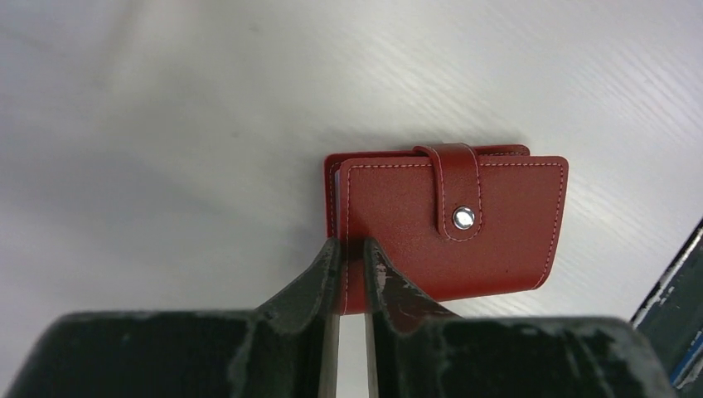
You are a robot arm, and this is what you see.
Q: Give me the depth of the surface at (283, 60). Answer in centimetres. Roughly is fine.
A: 15 centimetres.
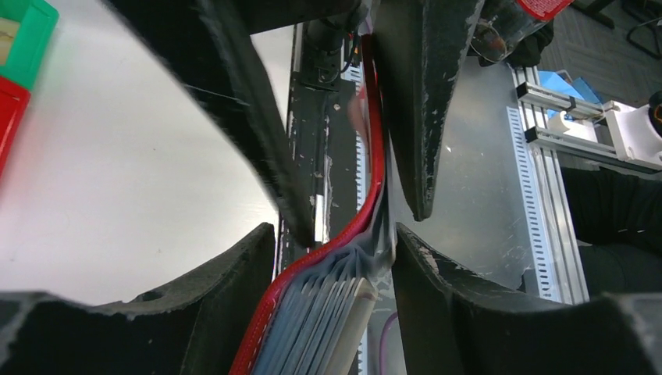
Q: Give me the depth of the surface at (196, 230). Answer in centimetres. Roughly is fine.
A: 43 centimetres.
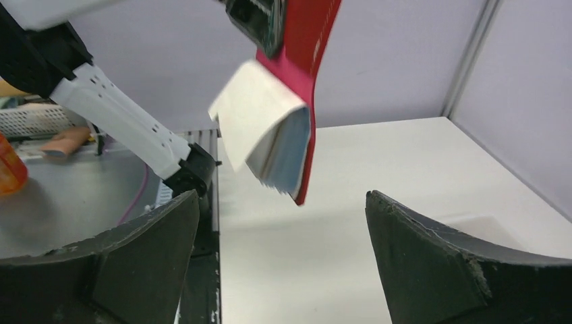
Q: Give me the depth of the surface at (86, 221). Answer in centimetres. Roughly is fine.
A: 58 centimetres.
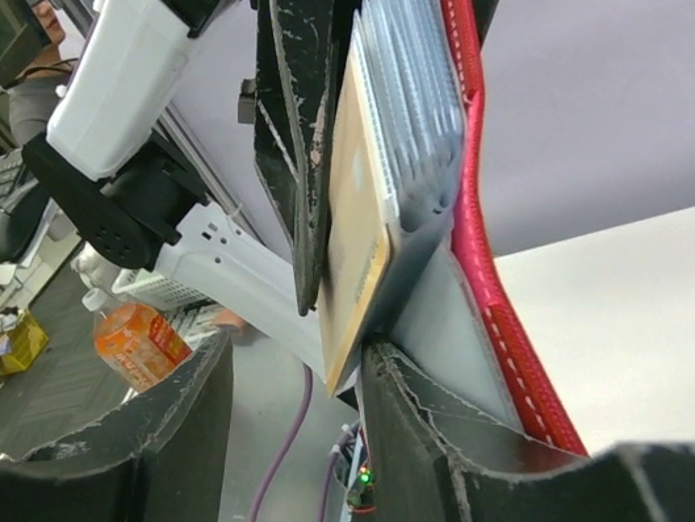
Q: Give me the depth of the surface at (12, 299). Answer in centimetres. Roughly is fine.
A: 395 centimetres.
